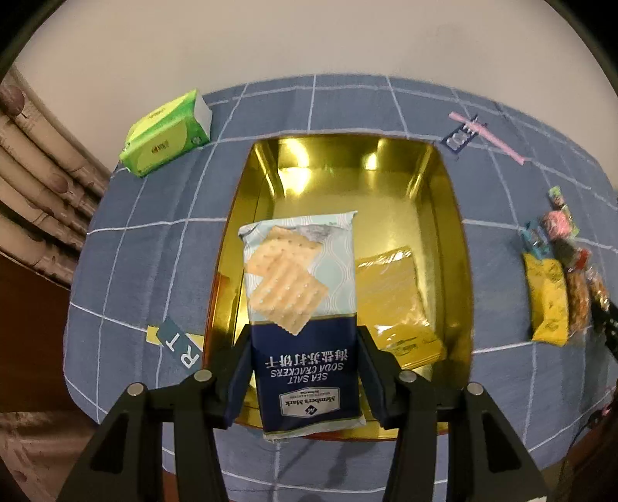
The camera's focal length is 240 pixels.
* **depth excess of the blue checked cloth located at (155,247) over the soda cracker pack located at (303,309) (millimeters):** 134
* **point-to-point distance the gold tin located at (456,239)–the blue checked cloth located at (155,247) (millimeters):** 301
* **distance from camera to the gold tin located at (456,239) (millimeters):** 154
* **measured depth of the spot at pixel (220,458) (millimeters):** 152
* **the spot at pixel (495,292) depth estimate (millimeters):** 169
* **measured distance the soda cracker pack located at (303,309) to the spot at pixel (286,325) (millimeters):** 10
* **the spot at pixel (285,223) camera depth (millimeters):** 104
* **viewer distance to the spot at pixel (286,325) (millimeters):** 101
